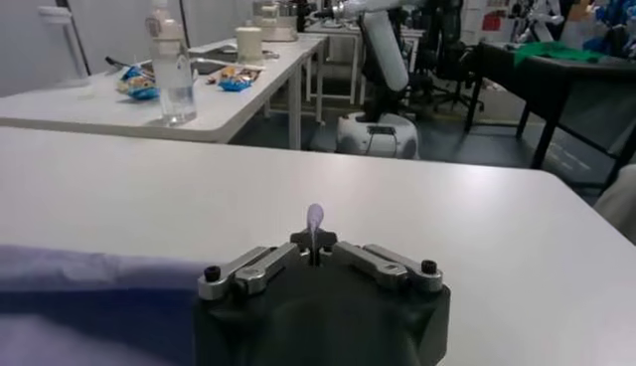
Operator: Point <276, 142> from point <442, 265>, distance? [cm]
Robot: Looks like 241.0 cm.
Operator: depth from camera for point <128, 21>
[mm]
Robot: Maybe 2135 mm.
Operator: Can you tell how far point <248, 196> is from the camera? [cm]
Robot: Around 43.8 cm.
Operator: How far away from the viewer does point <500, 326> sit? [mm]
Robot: Roughly 273 mm from the viewpoint.
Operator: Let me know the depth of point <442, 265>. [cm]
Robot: Close to 33.5 cm.
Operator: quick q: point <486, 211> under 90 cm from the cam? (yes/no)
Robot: Yes.
